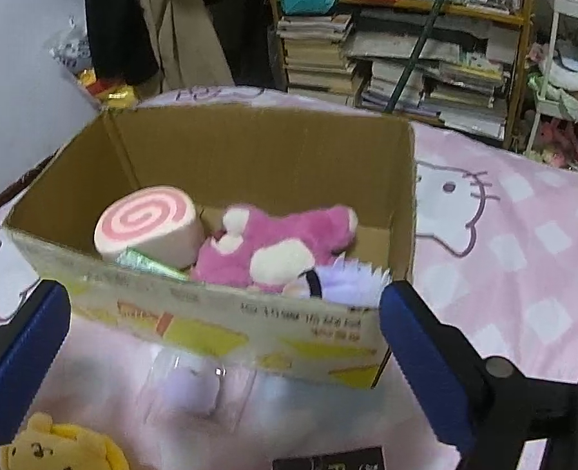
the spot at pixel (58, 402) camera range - 24.1 cm.
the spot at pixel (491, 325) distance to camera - 26.5 cm.
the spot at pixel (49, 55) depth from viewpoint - 95.9 cm.
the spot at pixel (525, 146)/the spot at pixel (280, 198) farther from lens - The spot at pixel (525, 146).
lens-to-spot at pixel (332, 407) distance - 24.2 cm.
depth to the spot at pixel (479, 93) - 93.7 cm.
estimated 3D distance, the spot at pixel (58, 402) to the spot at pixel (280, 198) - 23.8 cm.
